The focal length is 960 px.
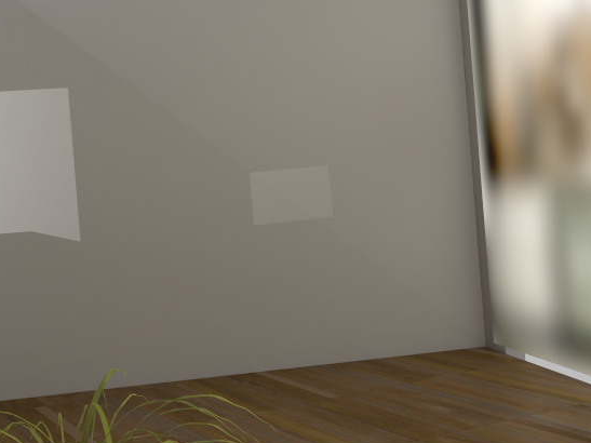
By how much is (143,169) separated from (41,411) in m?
1.38

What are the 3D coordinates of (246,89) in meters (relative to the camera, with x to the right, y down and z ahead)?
(-0.28, -0.75, 5.39)

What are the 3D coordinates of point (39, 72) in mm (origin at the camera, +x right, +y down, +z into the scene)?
(-1392, -805, 5105)

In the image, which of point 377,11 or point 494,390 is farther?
point 377,11

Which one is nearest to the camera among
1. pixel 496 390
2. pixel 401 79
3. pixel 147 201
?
pixel 496 390

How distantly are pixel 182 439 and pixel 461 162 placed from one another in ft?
8.21

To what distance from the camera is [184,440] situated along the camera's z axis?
4122mm

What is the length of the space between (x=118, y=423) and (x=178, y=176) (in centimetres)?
145

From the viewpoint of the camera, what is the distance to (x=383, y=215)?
5606mm

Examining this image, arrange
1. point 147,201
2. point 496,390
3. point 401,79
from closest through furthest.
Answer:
point 496,390 → point 147,201 → point 401,79

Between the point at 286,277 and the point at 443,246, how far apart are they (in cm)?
96

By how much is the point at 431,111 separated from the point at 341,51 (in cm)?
65

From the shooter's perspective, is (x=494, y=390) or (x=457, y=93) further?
(x=457, y=93)

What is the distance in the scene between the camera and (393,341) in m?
5.64

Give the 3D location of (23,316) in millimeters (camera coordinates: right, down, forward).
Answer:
(-1460, 506, 5124)

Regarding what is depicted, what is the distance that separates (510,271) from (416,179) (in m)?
0.76

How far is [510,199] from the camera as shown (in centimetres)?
525

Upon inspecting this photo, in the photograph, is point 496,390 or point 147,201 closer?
point 496,390

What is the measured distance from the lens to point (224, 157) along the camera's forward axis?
17.6 feet

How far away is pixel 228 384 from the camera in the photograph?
5.18 meters

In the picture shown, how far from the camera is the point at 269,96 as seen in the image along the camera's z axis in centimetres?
542

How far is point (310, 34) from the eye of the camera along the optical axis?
5468mm

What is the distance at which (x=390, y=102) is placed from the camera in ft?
18.4
